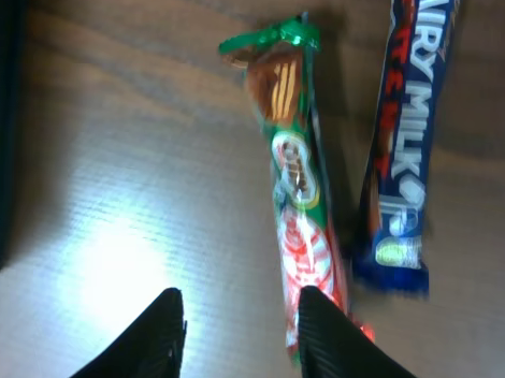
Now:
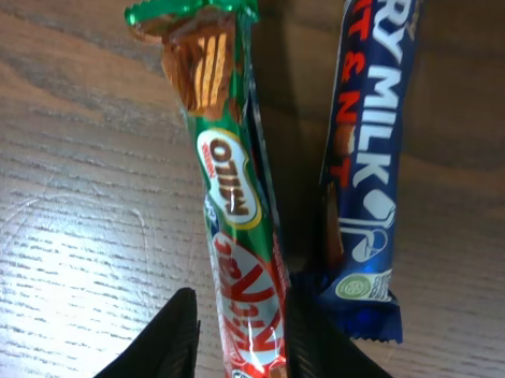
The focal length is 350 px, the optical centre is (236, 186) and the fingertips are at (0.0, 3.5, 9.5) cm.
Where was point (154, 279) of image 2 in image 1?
[230, 246]
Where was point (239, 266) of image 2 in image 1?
[301, 236]
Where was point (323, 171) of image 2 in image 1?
[368, 163]
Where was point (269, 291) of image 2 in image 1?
[323, 255]
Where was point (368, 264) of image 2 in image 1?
[401, 238]
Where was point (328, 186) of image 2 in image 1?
[371, 176]
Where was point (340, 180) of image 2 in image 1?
[380, 173]
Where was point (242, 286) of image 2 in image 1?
[303, 251]
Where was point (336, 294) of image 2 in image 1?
[376, 261]
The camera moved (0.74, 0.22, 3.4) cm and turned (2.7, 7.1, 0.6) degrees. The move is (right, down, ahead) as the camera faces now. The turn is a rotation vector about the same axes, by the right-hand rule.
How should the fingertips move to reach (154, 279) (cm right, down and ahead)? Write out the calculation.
Match in image 1: (230, 246)
Lens distortion: small
Corrected for the turn = (230, 246) rotated by (-2.7, -7.1, -0.6) degrees = (187, 264)
Shift in x = 187 - 154 = 33 px
Pixels from centre = 187 - 236 = -49 px
Depth = (focal length * move right - pixels from centre * move ahead) / shift = (350 * 0.74 - (-49) * 3.4) / 33 = (259 - (-166.6)) / 33 = 425.6 / 33 = 12.9 cm
Right of the camera = (x - centre x) * depth / focal length = (154 - 236) * 12.9 / 350 = -3.0 cm
Down from the camera = (y - centre y) * depth / focal length = (279 - 186) * 12.9 / 350 = 3.4 cm
From the fingertips = (right, down, depth) - fingertips = (-3.0, 3.4, 12.9) - (0.0, 3.5, 9.5) = (-3.0, -0.1, 3.4) cm
Would closing now pinch that exact spot? no
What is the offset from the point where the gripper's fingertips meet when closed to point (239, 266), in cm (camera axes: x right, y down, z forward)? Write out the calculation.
Match in image 1: (301, 236)
Lens distortion: small
Corrected for the turn = (301, 236) rotated by (-2.7, -7.1, -0.6) degrees = (258, 252)
Shift in x = 258 - 239 = 19 px
Pixels from centre = 258 - 236 = 22 px
Depth = (focal length * move right - pixels from centre * move ahead) / shift = (350 * 0.74 - 22 * 3.4) / 19 = (259 - 74.8) / 19 = 184.2 / 19 = 9.7 cm
Right of the camera = (x - centre x) * depth / focal length = (239 - 236) * 9.7 / 350 = 0.1 cm
Down from the camera = (y - centre y) * depth / focal length = (266 - 186) * 9.7 / 350 = 2.2 cm
From the fingertips = (right, down, depth) - fingertips = (0.1, 2.2, 9.7) - (0.0, 3.5, 9.5) = (0.1, -1.3, 0.2) cm
Would closing now pinch that exact spot? maybe
